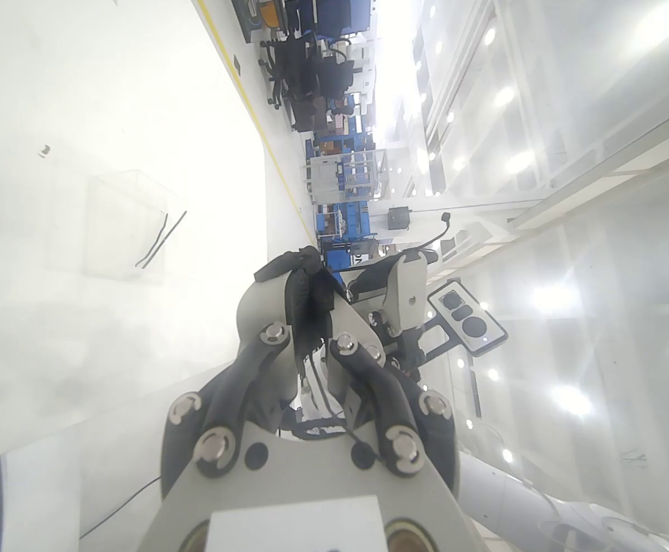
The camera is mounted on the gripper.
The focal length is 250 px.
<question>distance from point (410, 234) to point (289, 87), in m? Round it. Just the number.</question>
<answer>3.8</answer>
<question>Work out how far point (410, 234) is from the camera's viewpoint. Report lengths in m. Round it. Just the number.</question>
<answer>5.9</answer>
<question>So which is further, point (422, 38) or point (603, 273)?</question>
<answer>point (422, 38)</answer>
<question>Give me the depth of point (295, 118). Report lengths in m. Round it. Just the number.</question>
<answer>3.9</answer>
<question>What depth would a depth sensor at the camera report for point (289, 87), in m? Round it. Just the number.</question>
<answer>3.2</answer>
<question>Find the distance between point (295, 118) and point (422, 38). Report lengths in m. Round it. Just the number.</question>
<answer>3.6</answer>
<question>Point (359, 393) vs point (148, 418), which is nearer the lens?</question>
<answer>point (359, 393)</answer>
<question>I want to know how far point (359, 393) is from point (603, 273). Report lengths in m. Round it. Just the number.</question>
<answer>5.4</answer>
